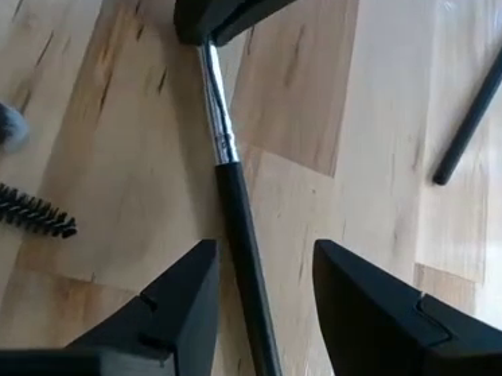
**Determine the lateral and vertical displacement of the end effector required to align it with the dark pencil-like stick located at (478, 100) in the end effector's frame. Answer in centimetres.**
It's 10.1 centimetres to the right and 2.1 centimetres up.

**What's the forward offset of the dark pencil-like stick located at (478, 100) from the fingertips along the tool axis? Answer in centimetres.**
About 10.3 centimetres along the axis.

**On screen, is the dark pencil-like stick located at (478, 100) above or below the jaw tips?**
The dark pencil-like stick located at (478, 100) appears above the jaw tips in the photo.

